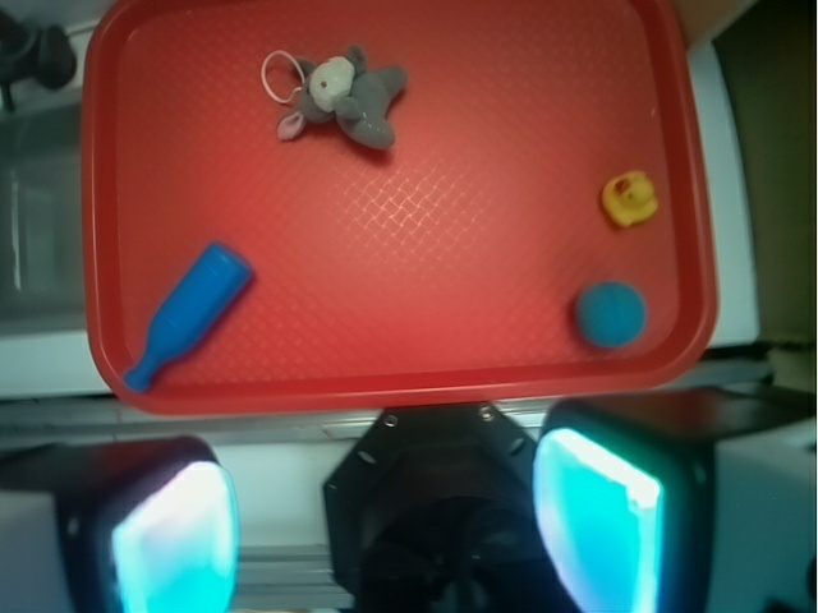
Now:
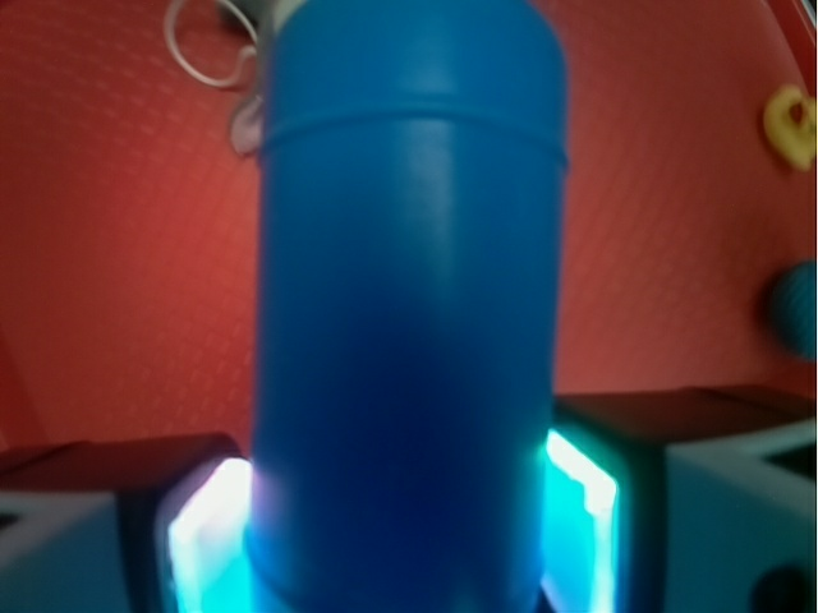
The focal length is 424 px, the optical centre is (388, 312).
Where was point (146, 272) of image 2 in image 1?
[211, 188]
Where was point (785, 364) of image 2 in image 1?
[590, 355]
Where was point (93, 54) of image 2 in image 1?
[220, 67]
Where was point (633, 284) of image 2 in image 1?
[486, 269]
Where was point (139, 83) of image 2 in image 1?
[240, 89]
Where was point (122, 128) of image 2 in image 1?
[223, 110]
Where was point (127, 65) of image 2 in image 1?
[236, 78]
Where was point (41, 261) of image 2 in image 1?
[156, 167]
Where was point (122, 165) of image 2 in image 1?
[217, 129]
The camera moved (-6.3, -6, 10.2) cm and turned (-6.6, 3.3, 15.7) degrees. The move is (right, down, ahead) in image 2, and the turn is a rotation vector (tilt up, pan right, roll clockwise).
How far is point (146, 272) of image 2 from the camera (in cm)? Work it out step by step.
Match in image 1: (211, 188)
Lens distortion: small
Without the rotation = (211, 188) rotated by (6.6, -3.3, -15.7) degrees = (139, 190)
Disparity in y = 190 − 272 = -82 px
Pixels from centre = 190 − 312 = -122 px
Depth = (focal length × move down − pixels from centre × move ahead) ÷ disparity = (424 × (-6) − (-122) × 10.2) ÷ (-82) = (-2544 − (-1244.4)) ÷ (-82) = -1299.6 ÷ (-82) = 15.8 cm
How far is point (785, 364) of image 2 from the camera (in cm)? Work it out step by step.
Match in image 1: (590, 355)
Lens distortion: too large to triangulate
Estimated depth ≈ 16.9 cm
